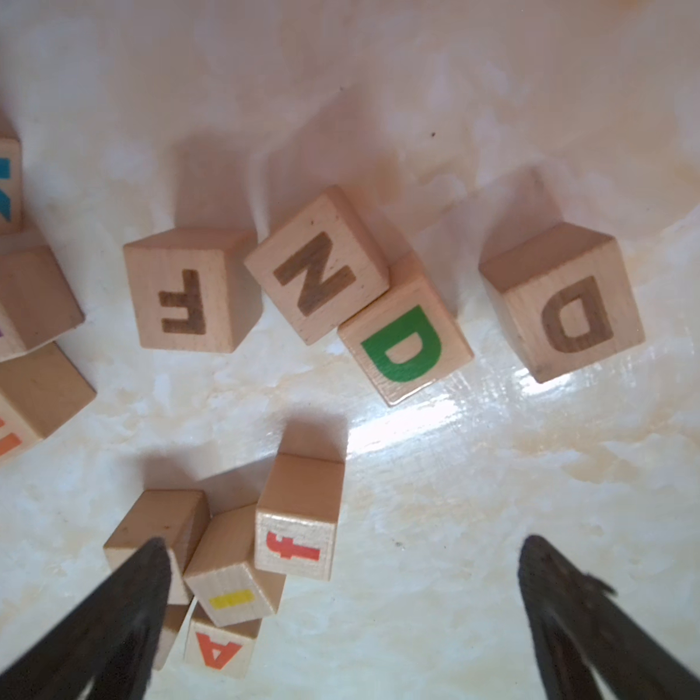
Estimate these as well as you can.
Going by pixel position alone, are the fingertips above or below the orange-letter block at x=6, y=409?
below

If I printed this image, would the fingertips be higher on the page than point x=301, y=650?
yes

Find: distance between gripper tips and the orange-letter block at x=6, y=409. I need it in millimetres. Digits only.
124

